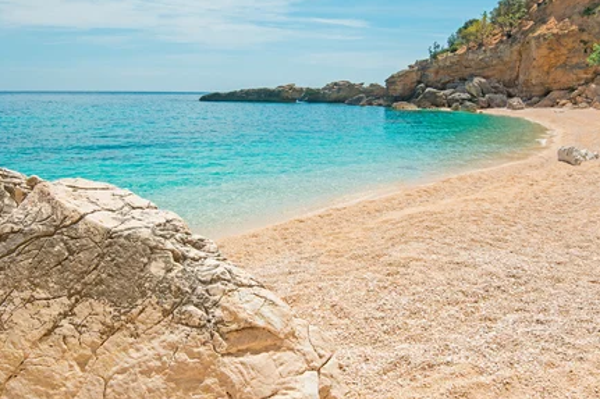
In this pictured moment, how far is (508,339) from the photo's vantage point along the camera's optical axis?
4302 millimetres

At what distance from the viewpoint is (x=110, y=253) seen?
3.32 meters

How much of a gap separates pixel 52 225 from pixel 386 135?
32412 millimetres

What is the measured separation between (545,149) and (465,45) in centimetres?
5440

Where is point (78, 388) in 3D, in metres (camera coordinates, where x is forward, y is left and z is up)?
(2.95, 1.37, -1.17)

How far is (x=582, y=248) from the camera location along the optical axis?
7055 millimetres

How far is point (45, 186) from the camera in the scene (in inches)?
138

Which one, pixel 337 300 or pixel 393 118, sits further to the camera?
pixel 393 118

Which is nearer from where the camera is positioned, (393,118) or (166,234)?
(166,234)

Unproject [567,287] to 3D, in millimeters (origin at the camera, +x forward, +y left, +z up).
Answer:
(5553, -3028, -999)

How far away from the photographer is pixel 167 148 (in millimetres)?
28862

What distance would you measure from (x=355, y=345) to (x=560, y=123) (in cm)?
3732

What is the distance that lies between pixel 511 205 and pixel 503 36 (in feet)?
197

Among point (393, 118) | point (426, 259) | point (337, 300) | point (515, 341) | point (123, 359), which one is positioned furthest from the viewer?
point (393, 118)

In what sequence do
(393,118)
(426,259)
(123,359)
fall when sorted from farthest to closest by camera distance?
(393,118) > (426,259) > (123,359)

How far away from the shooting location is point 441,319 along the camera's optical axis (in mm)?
4824

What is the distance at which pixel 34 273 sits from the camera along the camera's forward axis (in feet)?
10.4

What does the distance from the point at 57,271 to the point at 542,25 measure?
63.9m

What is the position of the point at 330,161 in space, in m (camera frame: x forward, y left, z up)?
(22.06, -1.36, 1.65)

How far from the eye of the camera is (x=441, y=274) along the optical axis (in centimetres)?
604

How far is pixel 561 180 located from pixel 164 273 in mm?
12468

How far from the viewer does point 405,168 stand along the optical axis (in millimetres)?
19472
